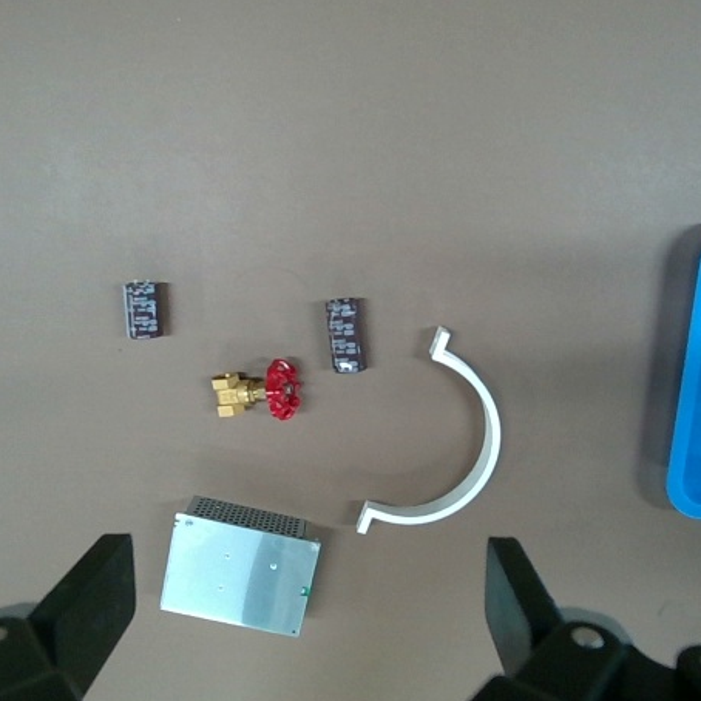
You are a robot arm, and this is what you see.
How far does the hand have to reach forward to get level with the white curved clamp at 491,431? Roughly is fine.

35 centimetres

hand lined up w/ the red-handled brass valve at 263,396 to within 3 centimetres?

no

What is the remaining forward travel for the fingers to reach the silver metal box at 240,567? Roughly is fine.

35 centimetres

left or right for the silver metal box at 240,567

left

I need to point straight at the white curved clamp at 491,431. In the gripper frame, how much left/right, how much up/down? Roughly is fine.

right 14 centimetres and down 5 centimetres

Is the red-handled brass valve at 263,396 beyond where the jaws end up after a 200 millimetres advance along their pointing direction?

yes

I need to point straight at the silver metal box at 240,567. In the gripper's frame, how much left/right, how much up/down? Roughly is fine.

left 9 centimetres and down 17 centimetres

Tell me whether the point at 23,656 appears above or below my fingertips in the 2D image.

below

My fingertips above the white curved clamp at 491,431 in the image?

no

